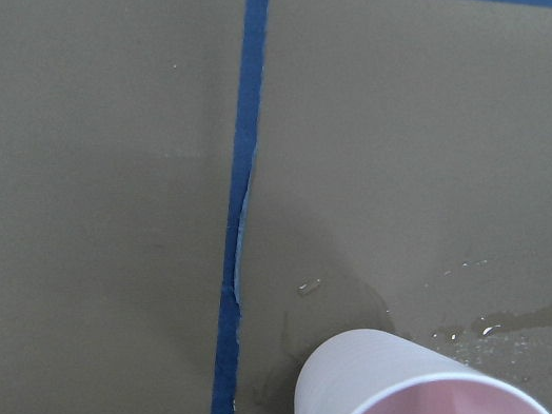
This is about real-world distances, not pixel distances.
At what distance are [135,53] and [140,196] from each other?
0.061m

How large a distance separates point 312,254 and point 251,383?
0.062m

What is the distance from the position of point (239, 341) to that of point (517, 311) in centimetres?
12.2

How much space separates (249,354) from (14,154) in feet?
0.432

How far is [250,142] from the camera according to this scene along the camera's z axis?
8.26 inches

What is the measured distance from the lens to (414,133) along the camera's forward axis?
21.3 cm

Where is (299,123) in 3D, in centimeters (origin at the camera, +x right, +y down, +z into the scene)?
(1.0, -3.6, 21.0)

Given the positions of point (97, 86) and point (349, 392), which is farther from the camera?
point (97, 86)

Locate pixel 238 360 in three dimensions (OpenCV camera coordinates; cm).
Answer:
(-1.6, 6.6, 21.1)

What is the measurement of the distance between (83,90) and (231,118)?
0.064 m

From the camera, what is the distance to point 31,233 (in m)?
0.207

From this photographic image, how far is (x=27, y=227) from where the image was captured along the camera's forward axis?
207 mm

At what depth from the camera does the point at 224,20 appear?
208mm

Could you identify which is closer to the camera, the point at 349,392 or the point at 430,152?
the point at 349,392

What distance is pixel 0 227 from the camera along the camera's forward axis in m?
0.206

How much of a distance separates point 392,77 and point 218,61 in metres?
0.075

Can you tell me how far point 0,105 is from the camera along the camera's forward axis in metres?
0.205

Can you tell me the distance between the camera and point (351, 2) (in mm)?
210

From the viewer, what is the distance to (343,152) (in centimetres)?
21.2

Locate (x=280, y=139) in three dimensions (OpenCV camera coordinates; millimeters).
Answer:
(2, -29, 210)
